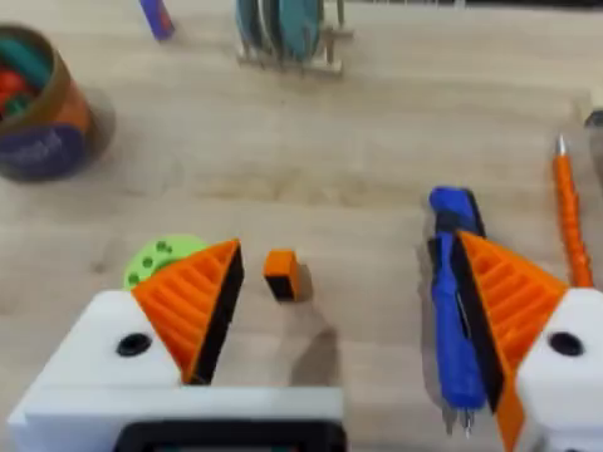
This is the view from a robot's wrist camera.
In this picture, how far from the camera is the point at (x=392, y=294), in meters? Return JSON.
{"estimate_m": 0.427}
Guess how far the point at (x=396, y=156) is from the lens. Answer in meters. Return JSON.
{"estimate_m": 0.491}
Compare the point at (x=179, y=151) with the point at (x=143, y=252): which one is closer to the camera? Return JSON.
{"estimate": "point at (x=143, y=252)"}
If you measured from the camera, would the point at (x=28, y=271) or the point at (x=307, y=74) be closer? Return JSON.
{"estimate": "point at (x=28, y=271)"}
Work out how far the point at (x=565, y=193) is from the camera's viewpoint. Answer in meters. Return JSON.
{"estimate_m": 0.444}
